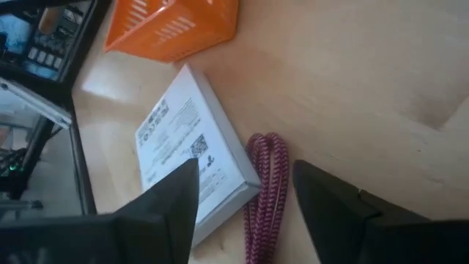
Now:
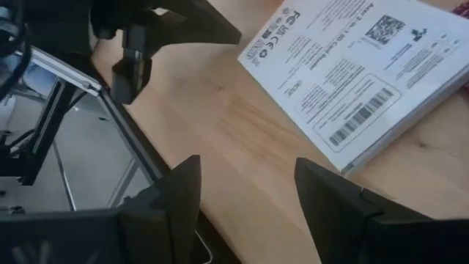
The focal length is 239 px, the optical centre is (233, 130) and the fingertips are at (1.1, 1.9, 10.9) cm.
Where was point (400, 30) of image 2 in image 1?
[204, 152]
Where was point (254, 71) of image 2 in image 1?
[139, 151]
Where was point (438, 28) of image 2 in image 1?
[218, 161]
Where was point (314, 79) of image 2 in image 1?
[161, 174]
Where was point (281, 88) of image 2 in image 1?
[146, 173]
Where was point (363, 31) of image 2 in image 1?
[190, 143]
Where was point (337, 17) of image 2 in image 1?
[183, 122]
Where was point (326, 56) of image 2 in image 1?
[170, 157]
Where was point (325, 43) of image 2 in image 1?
[172, 144]
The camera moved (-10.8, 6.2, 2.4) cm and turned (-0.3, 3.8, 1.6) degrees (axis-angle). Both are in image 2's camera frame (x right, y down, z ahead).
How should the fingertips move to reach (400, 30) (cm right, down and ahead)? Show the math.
Match in image 1: (204, 152)
Lens distortion: small
Without the rotation = (204, 152) rotated by (0.3, -3.8, -1.6) degrees = (188, 152)
Shift in x = 188 − 400 = -212 px
Pixels from centre = 188 − 233 = -45 px
Depth = (focal length × move right − pixels from centre × move ahead) ÷ shift = (239 × (-10.8) − (-45) × 2.4) ÷ (-212) = (-2581.2 − (-108)) ÷ (-212) = -2473.2 ÷ (-212) = 11.7 cm
Right of the camera ≈ 8.3 cm
Down from the camera ≈ -5.0 cm
Offset = (right, down, depth) − fingertips = (8.3, -5.0, 11.7) − (1.1, 1.9, 10.9) = (7.2, -6.9, 0.8) cm
If I closed now, would that point be between the fingertips? no
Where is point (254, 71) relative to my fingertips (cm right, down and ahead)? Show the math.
Match in image 1: (139, 151)
Lens distortion: small
Without the rotation = (139, 151) rotated by (0.3, -3.8, -1.6) degrees = (121, 153)
Shift in x = 121 − 254 = -133 px
Pixels from centre = 121 − 233 = -112 px
Depth = (focal length × move right − pixels from centre × move ahead) ÷ shift = (239 × (-10.8) − (-112) × 2.4) ÷ (-133) = (-2581.2 − (-268.8)) ÷ (-133) = -2312.4 ÷ (-133) = 17.4 cm
Right of the camera = (x − centre x) × depth ÷ focal length = (254 − 233) × 17.4 ÷ 239 = 1.5 cm
Down from the camera = (y − centre y) × depth ÷ focal length = (71 − 130) × 17.4 ÷ 239 = -4.3 cm
Offset = (right, down, depth) − fingertips = (1.5, -4.3, 17.4) − (1.1, 1.9, 10.9) = (0.4, -6.2, 6.5) cm
If I closed now, would that point be between the fingertips? no
